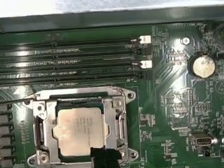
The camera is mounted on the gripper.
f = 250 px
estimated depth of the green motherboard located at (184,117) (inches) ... 9.5
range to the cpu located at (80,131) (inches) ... 8.8
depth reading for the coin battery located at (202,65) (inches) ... 9.0
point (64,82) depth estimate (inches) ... 8.8
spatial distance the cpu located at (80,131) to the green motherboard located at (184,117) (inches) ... 3.9
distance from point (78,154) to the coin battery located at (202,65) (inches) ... 5.4
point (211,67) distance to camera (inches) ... 9.0
